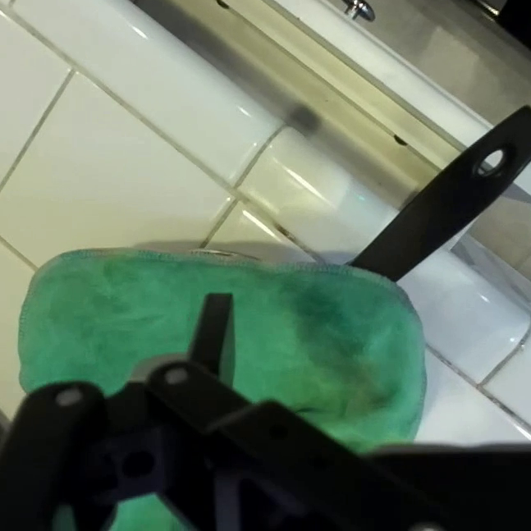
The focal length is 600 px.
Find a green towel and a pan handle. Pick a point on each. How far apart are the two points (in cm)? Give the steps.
Green towel: at (327, 324), depth ≈ 24.9 cm
Pan handle: at (473, 180), depth ≈ 23.9 cm
Gap in the image plane ≈ 8.2 cm
Depth gap = 24.9 − 23.9 = 1.0 cm
Distance = √(gap in the image plane² + depth gap²) = √(8.2² + 1.0²) = 8.3 cm
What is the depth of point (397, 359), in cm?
24.3
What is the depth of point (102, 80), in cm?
32.0
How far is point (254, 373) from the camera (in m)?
0.26
